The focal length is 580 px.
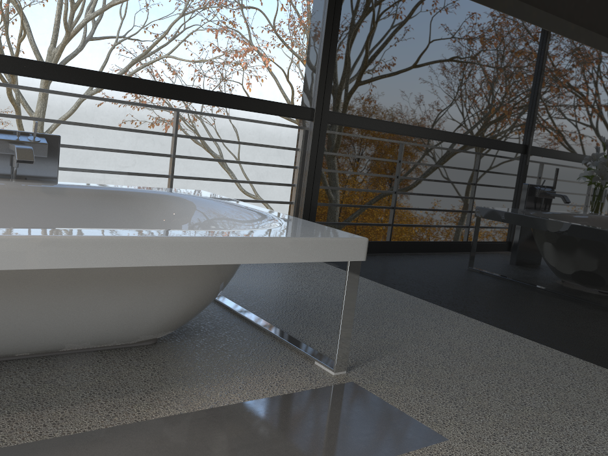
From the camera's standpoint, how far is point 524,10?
2.87 m

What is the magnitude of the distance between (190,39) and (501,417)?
4503mm

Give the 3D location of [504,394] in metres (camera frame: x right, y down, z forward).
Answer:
(0.72, 0.60, 2.10)

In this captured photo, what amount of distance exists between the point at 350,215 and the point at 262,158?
2.30m

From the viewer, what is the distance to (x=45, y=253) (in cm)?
141

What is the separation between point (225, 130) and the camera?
5.60 m

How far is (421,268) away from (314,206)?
1118 mm

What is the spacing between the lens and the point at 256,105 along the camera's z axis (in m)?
3.86

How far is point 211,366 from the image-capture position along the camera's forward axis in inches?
79.6

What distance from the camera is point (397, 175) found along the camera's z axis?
356cm

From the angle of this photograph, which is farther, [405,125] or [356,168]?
[356,168]

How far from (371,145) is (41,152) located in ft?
6.59

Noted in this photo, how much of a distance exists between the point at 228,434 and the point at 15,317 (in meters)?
0.71

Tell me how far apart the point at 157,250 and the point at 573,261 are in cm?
196

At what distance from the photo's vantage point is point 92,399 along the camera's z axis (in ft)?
5.50

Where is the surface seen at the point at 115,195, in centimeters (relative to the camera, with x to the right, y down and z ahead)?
(-87, -15, 265)

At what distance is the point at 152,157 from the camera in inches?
203

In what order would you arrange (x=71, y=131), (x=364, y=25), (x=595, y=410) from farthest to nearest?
(x=71, y=131) > (x=364, y=25) > (x=595, y=410)

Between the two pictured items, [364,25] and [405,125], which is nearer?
[405,125]

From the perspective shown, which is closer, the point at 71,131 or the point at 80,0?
the point at 71,131

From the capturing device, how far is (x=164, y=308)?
1952mm

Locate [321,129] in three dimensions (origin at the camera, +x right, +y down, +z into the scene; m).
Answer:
(0.13, -0.71, 4.17)

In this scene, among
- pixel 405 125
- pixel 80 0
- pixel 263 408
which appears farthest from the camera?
pixel 80 0
